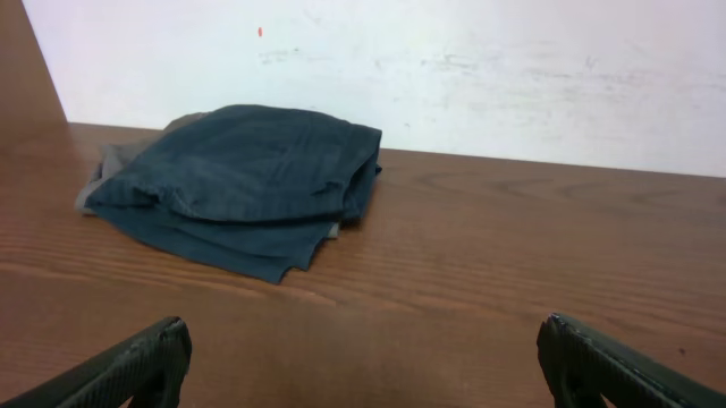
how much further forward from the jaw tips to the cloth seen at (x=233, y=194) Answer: about 10.1 in
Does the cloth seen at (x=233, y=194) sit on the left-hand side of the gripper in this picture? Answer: yep
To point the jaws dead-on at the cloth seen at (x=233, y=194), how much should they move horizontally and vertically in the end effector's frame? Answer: left: 5.1 in, then down: 3.1 in
